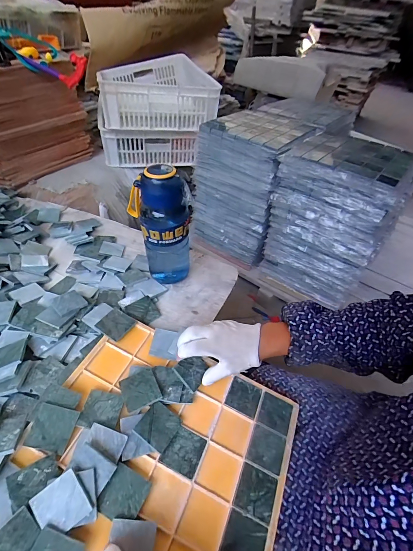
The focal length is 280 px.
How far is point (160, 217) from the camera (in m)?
0.485
